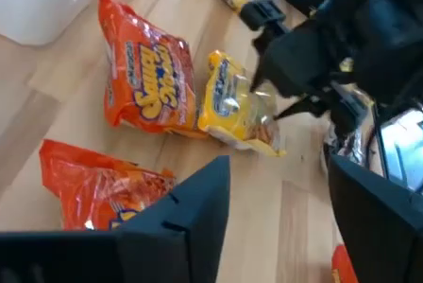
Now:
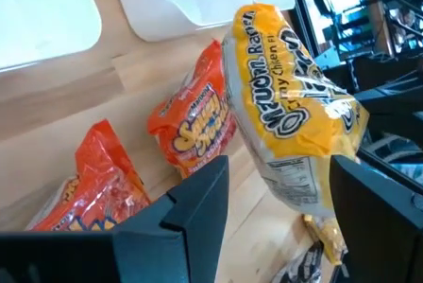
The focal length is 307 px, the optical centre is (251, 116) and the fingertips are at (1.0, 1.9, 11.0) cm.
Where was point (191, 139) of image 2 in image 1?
[155, 101]
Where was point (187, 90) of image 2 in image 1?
[113, 65]
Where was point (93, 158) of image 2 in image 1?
[63, 176]
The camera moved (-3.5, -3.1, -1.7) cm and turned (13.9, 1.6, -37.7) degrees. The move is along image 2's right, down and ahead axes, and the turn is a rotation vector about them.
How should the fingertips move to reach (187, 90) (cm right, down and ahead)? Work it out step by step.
Match in image 1: (113, 65)
Lens distortion: small
Corrected for the turn = (113, 65) rotated by (-13.9, -1.6, 37.7) degrees = (145, 61)
Parallax in x = 145 - 187 = -42 px
Pixels from centre = 145 - 251 = -106 px
Depth = (focal length × move right - pixels from centre × move ahead) / parallax = (307 × (-3.5) - (-106) × (-1.7)) / (-42) = (-1074.5 - 180.2) / (-42) = -1254.7 / (-42) = 29.9 cm
Right of the camera = (x - centre x) × depth / focal length = (187 - 251) × 29.9 / 307 = -6.2 cm
Down from the camera = (y - centre y) × depth / focal length = (90 - 116) × 29.9 / 307 = -2.5 cm
Offset = (right, down, depth) - fingertips = (-6.2, -2.5, 29.9) - (1.0, 1.9, 11.0) = (-7.2, -4.4, 18.9) cm
Between the fingers? no
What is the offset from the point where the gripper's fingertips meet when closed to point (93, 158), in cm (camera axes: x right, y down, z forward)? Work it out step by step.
Match in image 1: (63, 176)
Lens distortion: small
Corrected for the turn = (63, 176) rotated by (-13.9, -1.6, 37.7) degrees = (25, 113)
Parallax in x = 25 - 93 = -68 px
Pixels from centre = 25 - 251 = -226 px
Depth = (focal length × move right - pixels from centre × move ahead) / parallax = (307 × (-3.5) - (-226) × (-1.7)) / (-68) = (-1074.5 - 384.2) / (-68) = -1458.7 / (-68) = 21.5 cm
Right of the camera = (x - centre x) × depth / focal length = (93 - 251) × 21.5 / 307 = -11.1 cm
Down from the camera = (y - centre y) × depth / focal length = (158 - 116) × 21.5 / 307 = 2.9 cm
Offset = (right, down, depth) - fingertips = (-11.1, 2.9, 21.5) - (1.0, 1.9, 11.0) = (-12.1, 1.0, 10.5) cm
Between the fingers? no
